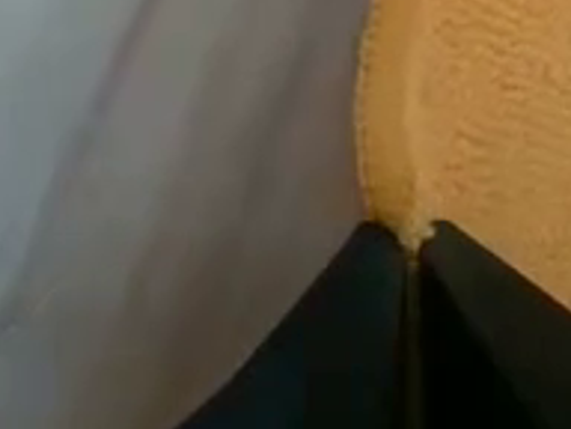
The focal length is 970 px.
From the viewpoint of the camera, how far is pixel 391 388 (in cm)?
7.3

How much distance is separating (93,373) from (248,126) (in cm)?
3.4

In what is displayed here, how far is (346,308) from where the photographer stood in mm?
83

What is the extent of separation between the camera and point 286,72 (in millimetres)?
120

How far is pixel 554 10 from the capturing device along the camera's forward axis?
0.118 meters

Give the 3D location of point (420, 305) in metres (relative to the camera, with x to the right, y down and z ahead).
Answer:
(0.013, 0.008, 0.092)

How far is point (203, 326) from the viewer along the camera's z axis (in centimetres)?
11.6

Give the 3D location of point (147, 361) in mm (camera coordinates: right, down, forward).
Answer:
(-16, 17, 115)

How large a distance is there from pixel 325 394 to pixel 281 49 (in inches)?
2.44

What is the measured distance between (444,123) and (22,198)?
0.050 meters

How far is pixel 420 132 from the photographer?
11.3 centimetres

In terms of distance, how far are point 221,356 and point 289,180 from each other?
22 mm

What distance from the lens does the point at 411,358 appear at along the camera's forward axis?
94 mm

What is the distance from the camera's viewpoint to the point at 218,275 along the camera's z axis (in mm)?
117

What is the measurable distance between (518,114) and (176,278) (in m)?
0.046

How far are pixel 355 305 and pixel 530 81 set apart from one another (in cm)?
4.8

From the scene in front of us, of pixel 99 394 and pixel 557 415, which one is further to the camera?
pixel 99 394

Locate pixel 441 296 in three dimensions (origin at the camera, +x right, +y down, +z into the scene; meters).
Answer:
(0.014, 0.007, 0.088)

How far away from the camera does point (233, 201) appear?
0.117 m
